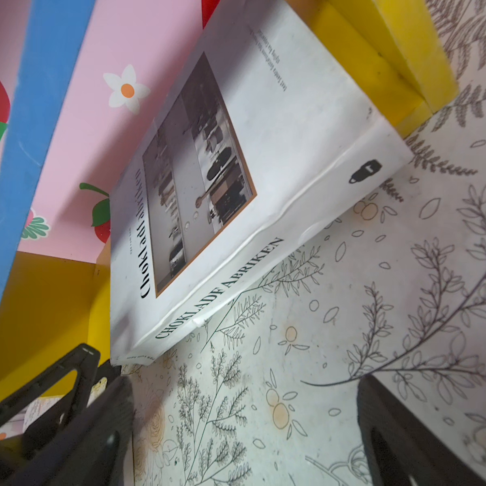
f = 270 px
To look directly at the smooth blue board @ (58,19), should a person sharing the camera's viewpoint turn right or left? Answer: left
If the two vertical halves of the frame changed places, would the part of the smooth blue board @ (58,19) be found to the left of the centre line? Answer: no
